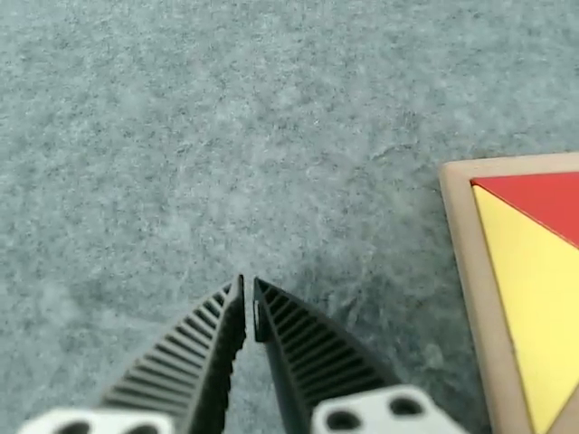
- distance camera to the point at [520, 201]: 17 centimetres
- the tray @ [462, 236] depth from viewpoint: 17 centimetres
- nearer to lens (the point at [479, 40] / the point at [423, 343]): The point at [423, 343]
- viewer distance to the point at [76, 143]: 21 centimetres
